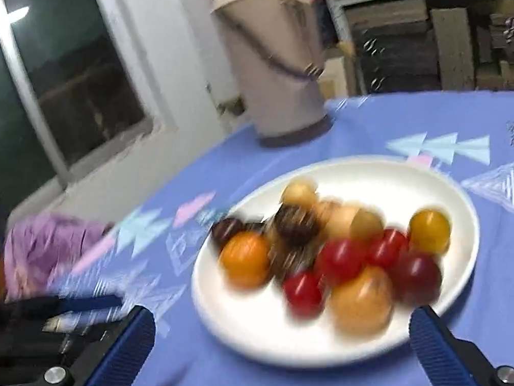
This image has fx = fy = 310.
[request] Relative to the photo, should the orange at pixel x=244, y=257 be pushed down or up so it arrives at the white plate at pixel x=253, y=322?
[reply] down
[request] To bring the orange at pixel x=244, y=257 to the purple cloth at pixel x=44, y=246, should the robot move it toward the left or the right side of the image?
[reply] left
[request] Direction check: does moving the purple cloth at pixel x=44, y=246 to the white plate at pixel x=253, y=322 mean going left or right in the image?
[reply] right
